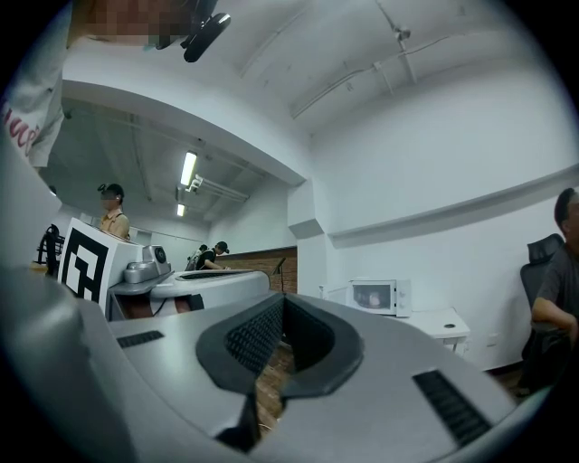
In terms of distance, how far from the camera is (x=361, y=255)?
1280 mm

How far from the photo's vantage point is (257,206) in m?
2.859

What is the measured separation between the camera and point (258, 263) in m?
2.616

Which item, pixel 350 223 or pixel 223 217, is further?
pixel 223 217

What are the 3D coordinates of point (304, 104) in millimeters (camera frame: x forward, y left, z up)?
(1535, -212, 1733)

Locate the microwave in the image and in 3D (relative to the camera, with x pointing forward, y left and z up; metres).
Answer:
[404,297], at (0.656, -0.731, -0.448)

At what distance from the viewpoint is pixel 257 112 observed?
4.213 feet

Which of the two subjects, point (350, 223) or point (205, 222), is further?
point (205, 222)

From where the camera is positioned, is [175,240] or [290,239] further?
[175,240]

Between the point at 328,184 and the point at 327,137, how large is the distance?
81.4 cm

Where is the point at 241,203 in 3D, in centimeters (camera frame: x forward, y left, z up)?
(359.5, 132.1, 66.9)

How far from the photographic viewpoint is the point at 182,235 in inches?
189.96

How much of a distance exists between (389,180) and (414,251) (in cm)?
68.2

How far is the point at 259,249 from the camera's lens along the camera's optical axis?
95.69 inches

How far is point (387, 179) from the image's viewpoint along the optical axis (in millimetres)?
1085

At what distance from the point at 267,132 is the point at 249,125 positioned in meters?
0.231

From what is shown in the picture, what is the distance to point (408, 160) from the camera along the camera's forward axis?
3.122 feet

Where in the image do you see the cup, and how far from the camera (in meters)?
(373, 297), 0.866 meters

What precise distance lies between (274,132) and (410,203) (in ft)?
5.188
